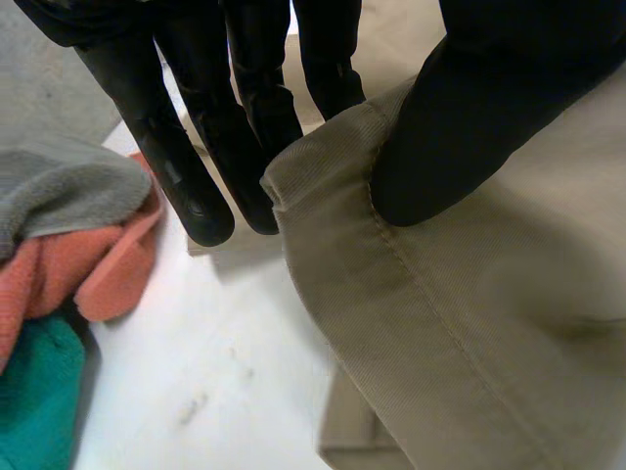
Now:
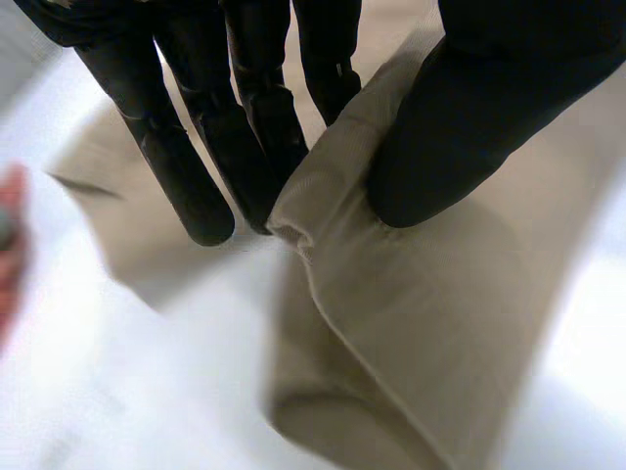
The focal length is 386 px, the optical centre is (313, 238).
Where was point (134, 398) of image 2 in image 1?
[266, 365]
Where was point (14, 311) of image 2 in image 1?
[150, 268]
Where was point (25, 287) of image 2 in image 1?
[160, 247]
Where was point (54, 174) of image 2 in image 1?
hidden
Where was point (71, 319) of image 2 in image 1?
[202, 280]
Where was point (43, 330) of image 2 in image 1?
[176, 288]
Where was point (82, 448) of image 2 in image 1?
[214, 409]
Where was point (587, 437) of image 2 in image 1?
out of view
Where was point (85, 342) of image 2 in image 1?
[216, 303]
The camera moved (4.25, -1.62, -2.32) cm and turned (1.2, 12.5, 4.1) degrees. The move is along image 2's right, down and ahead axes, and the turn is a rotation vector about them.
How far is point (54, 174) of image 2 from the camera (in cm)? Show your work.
Same point in image 1: hidden, so can't triangulate
Depth by eye ~ 43.0 cm
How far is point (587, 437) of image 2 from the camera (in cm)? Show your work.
Same point in image 1: out of view, so can't triangulate
Depth by eye ~ 16.3 cm
